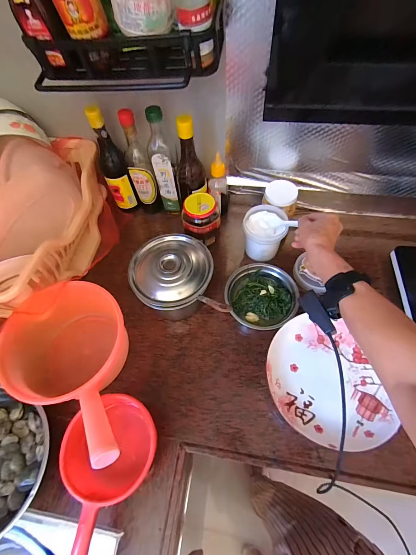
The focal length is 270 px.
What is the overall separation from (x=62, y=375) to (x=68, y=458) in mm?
152

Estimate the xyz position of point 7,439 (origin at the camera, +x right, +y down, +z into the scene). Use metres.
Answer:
(-0.350, 0.283, 0.477)

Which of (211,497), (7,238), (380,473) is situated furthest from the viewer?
(211,497)

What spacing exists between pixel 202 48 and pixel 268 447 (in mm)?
624

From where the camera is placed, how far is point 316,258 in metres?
0.43

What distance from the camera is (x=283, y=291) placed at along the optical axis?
579 millimetres

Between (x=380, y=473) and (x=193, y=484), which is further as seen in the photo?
(x=193, y=484)

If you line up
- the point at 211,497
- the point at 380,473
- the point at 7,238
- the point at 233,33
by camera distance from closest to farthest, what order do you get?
the point at 380,473, the point at 7,238, the point at 233,33, the point at 211,497

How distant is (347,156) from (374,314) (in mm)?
670

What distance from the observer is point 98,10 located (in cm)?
37.1

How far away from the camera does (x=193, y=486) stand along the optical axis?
5.708ft

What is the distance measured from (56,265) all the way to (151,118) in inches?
14.10

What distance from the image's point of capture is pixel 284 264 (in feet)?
2.18

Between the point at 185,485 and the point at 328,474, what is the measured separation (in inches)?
31.41

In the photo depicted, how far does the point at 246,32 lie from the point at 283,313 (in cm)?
63.8

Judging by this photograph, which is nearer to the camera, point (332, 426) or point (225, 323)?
point (332, 426)

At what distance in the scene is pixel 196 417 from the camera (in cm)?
48.8

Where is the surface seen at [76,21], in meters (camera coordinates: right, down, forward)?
(-0.176, -0.341, 0.364)

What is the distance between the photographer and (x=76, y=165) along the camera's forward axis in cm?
69.7

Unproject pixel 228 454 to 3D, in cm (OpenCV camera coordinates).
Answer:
(3.4, 30.0, 46.2)

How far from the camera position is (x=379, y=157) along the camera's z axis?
31.79 inches

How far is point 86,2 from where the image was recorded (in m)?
0.35
